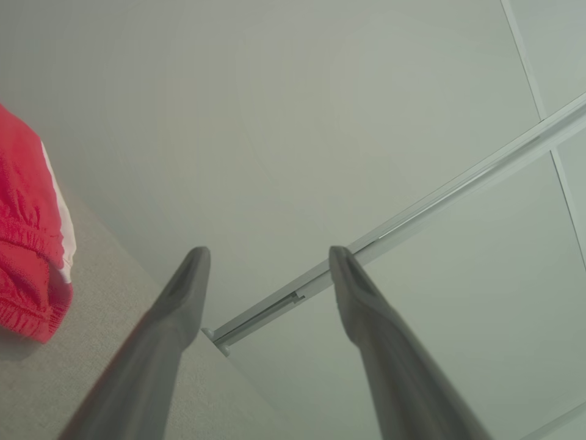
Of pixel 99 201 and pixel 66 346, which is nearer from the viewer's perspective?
pixel 66 346

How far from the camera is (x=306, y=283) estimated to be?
76.2 centimetres

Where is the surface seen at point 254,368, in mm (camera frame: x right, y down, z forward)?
(-103, 410, 802)

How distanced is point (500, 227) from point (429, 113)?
370 mm

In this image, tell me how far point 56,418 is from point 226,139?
0.552 metres

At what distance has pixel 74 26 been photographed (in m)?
0.537

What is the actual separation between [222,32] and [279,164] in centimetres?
28.2

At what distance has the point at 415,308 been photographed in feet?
2.727

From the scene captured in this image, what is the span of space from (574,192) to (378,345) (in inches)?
39.72

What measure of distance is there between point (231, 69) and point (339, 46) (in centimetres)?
23.1

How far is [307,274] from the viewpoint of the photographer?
75.6cm

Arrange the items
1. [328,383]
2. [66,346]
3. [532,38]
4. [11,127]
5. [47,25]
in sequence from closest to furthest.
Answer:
[11,127]
[66,346]
[47,25]
[532,38]
[328,383]

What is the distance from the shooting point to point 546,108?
0.731 meters

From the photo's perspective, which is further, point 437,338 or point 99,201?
point 437,338

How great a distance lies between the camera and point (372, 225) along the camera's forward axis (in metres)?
0.751

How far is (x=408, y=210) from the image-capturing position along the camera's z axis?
0.753 metres

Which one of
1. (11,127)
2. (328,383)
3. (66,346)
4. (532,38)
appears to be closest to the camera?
(11,127)

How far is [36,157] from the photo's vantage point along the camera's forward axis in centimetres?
19.7

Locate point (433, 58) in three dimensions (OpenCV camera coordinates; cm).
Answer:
(30.8, -35.3, 67.1)

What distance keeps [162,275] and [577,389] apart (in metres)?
1.397

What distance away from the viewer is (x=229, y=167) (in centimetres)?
65.5

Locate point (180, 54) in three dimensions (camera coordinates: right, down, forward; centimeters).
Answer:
(-22.0, -32.9, 58.3)

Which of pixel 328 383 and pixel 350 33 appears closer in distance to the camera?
pixel 350 33
